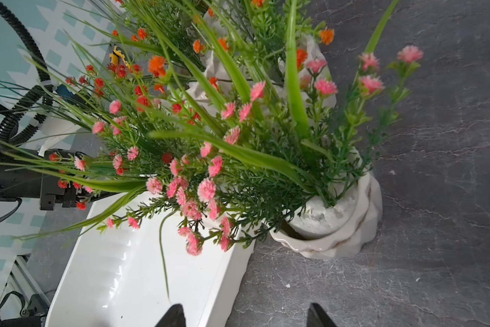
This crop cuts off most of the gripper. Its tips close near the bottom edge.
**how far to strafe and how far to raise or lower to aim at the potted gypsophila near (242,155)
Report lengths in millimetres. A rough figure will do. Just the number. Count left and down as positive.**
3, -53

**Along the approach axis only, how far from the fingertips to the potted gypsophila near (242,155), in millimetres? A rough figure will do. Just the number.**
43

